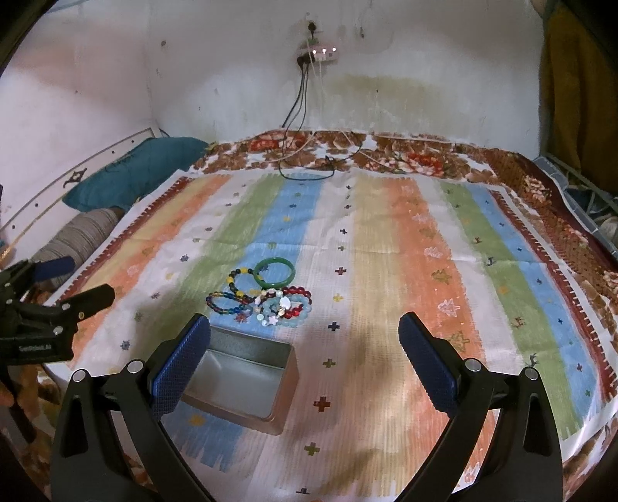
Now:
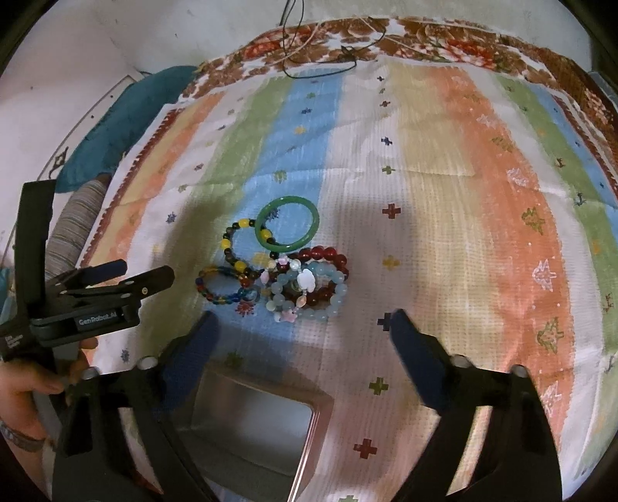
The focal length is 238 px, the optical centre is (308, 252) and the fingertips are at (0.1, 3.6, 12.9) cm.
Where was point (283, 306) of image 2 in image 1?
[269, 315]
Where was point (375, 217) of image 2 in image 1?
[330, 274]
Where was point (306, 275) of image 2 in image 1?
[285, 300]
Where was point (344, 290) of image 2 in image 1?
[309, 308]
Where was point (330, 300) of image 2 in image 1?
[299, 314]
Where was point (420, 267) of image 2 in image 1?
[355, 300]
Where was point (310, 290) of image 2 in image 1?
[287, 308]
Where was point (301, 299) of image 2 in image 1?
[281, 311]
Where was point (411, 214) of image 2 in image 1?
[353, 273]
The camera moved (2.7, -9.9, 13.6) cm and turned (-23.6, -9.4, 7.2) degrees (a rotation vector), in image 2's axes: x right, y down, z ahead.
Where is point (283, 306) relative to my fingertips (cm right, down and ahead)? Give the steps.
Match in image 1: (269, 315)
Lens distortion: small
With the camera's turn undone = (269, 315) rotated by (23.6, 9.4, -7.2) degrees = (311, 217)
Shift in y = 217 - 306 = -89 px
Pixels from centre = 217 - 252 = -35 px
Depth = (focal length * move down - pixels from centre * move ahead) / shift = (238 * (-9.9) - (-35) * 13.6) / (-89) = (-2356.2 - (-476)) / (-89) = -1880.2 / (-89) = 21.1 cm
Right of the camera = (x - centre x) * depth / focal length = (283 - 308) * 21.1 / 238 = -2.2 cm
Down from the camera = (y - centre y) * depth / focal length = (306 - 252) * 21.1 / 238 = 4.8 cm
From the fingertips = (right, down, depth) - fingertips = (-2.2, 4.8, 21.1) - (0.1, 3.6, 12.9) = (-2.3, 1.2, 8.2) cm
Between the fingers? no
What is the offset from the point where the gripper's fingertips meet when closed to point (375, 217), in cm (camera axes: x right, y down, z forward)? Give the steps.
Match in image 1: (330, 274)
Lens distortion: small
With the camera's turn undone = (330, 274) rotated by (23.6, 9.4, -7.2) degrees = (369, 166)
Shift in y = 166 - 217 = -51 px
Pixels from centre = 166 - 252 = -86 px
Depth = (focal length * move down - pixels from centre * move ahead) / shift = (238 * (-9.9) - (-86) * 13.6) / (-51) = (-2356.2 - (-1169.6)) / (-51) = -1186.6 / (-51) = 23.3 cm
Right of the camera ≈ 6.8 cm
Down from the camera ≈ -3.5 cm
From the fingertips = (right, down, depth) - fingertips = (6.8, -3.5, 23.3) - (0.1, 3.6, 12.9) = (6.7, -7.1, 10.4) cm
Between the fingers? no
